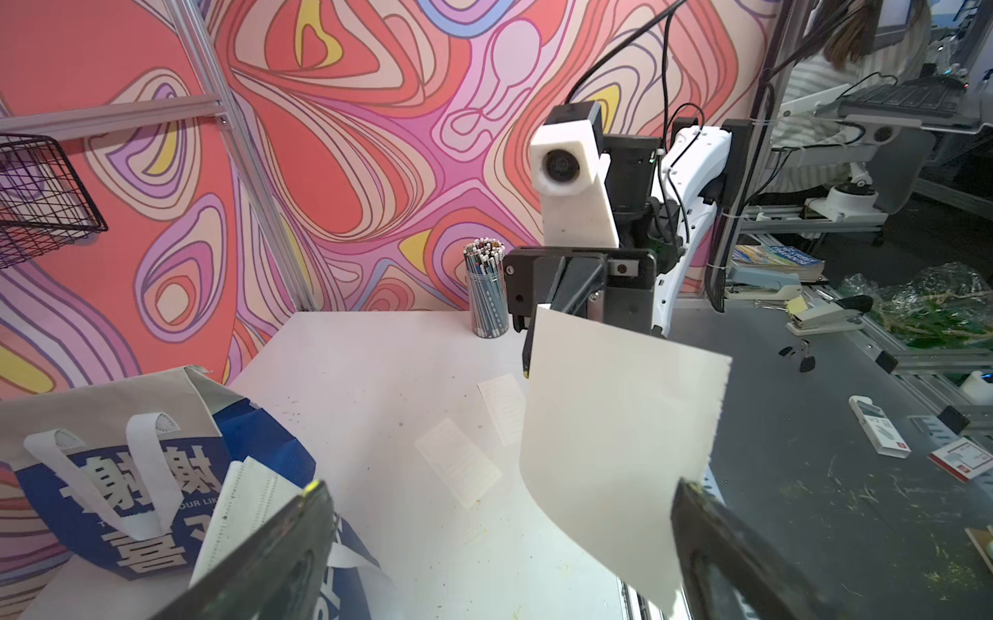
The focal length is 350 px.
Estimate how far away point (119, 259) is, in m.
0.534
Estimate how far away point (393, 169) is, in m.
0.736
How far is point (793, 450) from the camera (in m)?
0.508
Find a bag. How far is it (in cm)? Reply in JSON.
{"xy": [119, 453], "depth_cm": 34.9}
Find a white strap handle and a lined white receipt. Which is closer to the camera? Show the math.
White strap handle: at (143, 526), depth ~ 37.2 cm
Lined white receipt: at (456, 459), depth ~ 53.3 cm
Compare the depths: 37.2 < 53.3
Closer: white strap handle
